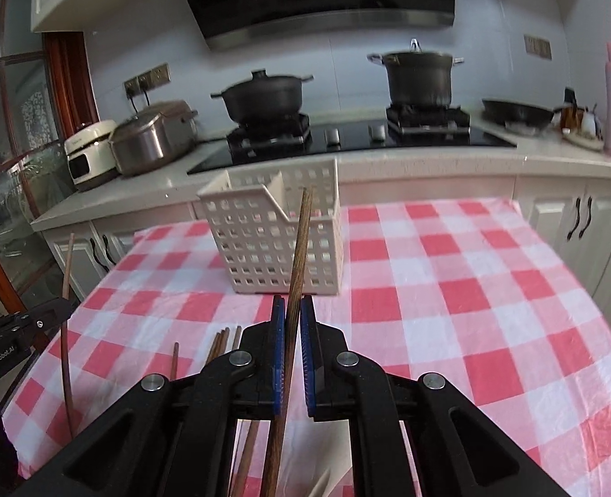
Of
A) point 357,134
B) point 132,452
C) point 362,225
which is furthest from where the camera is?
point 357,134

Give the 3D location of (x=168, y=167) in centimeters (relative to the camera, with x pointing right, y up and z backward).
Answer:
(-43.1, 25.5, -78.0)

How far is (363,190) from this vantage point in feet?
1.72

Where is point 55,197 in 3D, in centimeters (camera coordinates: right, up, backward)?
(-133.2, 25.8, -102.0)

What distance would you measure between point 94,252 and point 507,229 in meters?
1.07

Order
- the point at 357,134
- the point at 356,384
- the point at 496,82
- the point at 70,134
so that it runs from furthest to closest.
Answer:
1. the point at 70,134
2. the point at 496,82
3. the point at 357,134
4. the point at 356,384

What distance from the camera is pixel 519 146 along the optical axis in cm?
49.5

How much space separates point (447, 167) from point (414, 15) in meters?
0.67

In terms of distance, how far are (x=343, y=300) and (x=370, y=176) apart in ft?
0.88

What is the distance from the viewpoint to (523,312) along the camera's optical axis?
0.811 ft

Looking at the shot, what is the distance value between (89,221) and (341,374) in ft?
2.90

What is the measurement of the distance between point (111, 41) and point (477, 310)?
63.50 inches

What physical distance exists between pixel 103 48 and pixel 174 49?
0.46 metres

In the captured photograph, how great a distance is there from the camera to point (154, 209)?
59.9cm

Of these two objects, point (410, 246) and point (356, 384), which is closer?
point (356, 384)

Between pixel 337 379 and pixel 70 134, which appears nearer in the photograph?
pixel 337 379

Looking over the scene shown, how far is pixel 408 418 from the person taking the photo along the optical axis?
63mm

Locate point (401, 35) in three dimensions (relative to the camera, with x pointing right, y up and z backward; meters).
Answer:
(0.378, 0.790, -0.775)

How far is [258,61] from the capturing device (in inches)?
34.83

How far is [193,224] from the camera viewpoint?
0.60 m

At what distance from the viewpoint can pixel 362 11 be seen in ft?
2.18

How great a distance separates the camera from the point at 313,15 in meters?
0.69

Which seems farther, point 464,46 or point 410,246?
point 464,46
